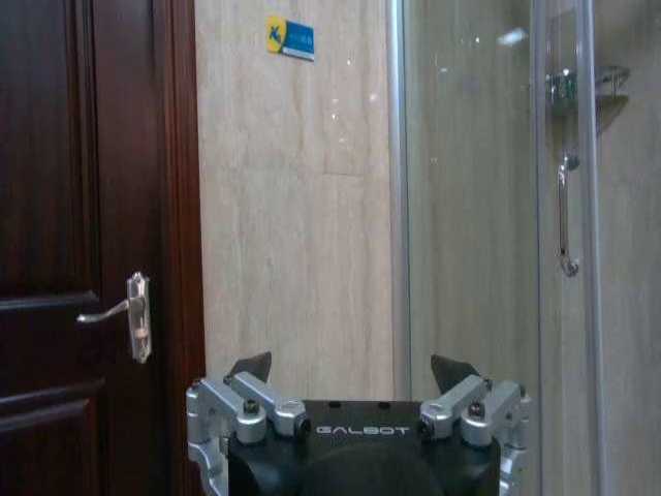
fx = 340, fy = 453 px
[request] The dark door at [83, 249] vs the spot at [400, 252]: is the first one farther from the camera?
(A) No
(B) Yes
[reply] (A)
[request] In this picture, how far from the camera is the spot at [203, 233]?
(A) 39.4 cm
(B) 74.9 cm
[reply] (B)
[request] Along the viewing direction, how far away is the spot at [176, 39]?
(A) 176.7 cm
(B) 111.6 cm
(C) 279.9 cm
(D) 70.5 cm
[reply] (D)
[request] How much distance separates the camera from the spot at [89, 104]?
(A) 72.9 cm
(B) 456.0 cm
(C) 247.5 cm
(D) 134.3 cm
[reply] (A)
[request] What's the camera depth reading for the spot at [476, 255]?
(A) 75.9 cm
(B) 135.4 cm
[reply] (A)
[request] what is distance between the dark door at [83, 249] and the spot at [176, 39]
(A) 83.3 cm
(B) 39.5 cm
[reply] (B)
[request] What's the camera's distance to the spot at [508, 241]?
(A) 36.0 cm
(B) 248.3 cm
(C) 130.4 cm
(D) 68.5 cm
[reply] (D)
[request] From this vantage point, how far off is the spot at [476, 225]?
(A) 75.9 cm
(B) 41.5 cm
(C) 138.8 cm
(D) 22.7 cm
[reply] (A)
